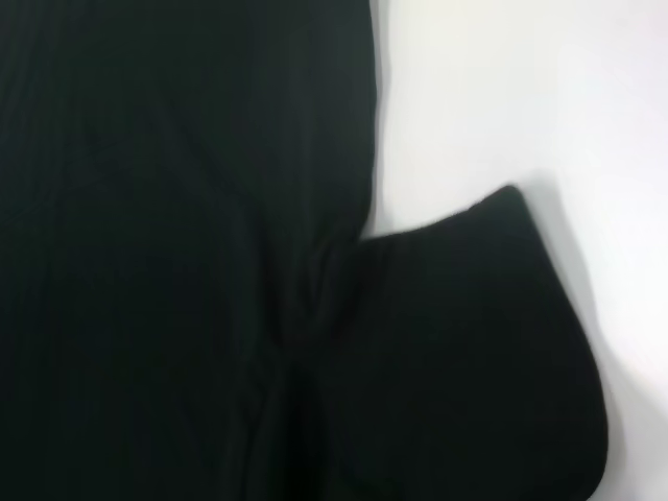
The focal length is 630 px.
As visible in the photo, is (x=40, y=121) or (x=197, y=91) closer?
(x=197, y=91)

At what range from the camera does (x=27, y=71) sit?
19.95 inches

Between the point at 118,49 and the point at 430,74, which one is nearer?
the point at 430,74

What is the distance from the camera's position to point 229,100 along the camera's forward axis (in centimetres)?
35.9

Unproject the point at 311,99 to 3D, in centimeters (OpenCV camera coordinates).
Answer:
(-1.5, -7.7, 32.0)

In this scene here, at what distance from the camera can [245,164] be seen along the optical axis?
0.331 metres

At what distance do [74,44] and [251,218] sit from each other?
0.265 m

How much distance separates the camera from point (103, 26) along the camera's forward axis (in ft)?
1.509

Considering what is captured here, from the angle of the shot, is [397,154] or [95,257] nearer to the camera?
[397,154]

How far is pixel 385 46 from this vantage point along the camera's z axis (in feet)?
0.997

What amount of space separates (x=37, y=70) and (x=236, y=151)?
25.7cm

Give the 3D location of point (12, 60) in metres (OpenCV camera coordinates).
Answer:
(-0.273, -0.160, 0.531)

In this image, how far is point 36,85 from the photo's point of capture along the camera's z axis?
0.495 m

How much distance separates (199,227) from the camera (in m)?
0.333

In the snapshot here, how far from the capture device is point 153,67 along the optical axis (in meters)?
0.412

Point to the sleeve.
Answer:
(470, 344)

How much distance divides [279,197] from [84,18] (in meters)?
0.280

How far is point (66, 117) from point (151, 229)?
15.6 centimetres
